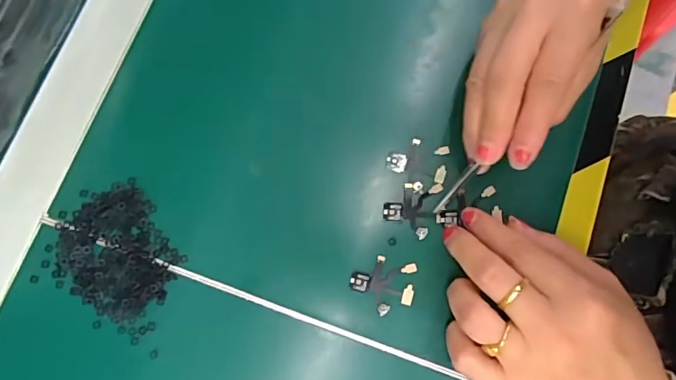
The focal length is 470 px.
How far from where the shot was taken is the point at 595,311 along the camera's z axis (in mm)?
210

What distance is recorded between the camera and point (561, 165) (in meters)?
0.277

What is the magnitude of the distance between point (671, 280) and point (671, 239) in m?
0.031

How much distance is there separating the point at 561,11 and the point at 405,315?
0.556 ft

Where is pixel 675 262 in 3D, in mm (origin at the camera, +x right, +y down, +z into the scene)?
(230, 50, 319)

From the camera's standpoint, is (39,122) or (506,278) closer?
(506,278)

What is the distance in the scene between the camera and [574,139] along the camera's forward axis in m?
0.279

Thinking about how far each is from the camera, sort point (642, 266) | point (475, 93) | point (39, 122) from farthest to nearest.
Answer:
point (642, 266) → point (39, 122) → point (475, 93)

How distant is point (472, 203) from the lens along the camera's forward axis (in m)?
0.271

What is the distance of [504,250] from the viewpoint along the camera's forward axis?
0.238m

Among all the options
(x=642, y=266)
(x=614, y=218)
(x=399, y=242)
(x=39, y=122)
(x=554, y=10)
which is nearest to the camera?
(x=554, y=10)

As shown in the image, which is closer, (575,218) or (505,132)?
(505,132)

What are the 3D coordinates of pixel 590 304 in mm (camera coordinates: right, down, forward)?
(114, 52, 211)

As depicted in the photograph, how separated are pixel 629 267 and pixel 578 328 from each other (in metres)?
0.166

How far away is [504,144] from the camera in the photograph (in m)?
0.232

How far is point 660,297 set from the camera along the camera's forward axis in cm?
31.5

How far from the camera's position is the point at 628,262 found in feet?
1.124

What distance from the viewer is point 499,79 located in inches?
8.84

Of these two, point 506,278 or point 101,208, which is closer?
point 506,278

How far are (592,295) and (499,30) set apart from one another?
0.133 m

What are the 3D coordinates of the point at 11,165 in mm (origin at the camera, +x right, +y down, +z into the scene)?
(-204, -15, 293)

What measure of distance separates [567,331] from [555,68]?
0.121 metres

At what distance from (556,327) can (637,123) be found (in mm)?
324
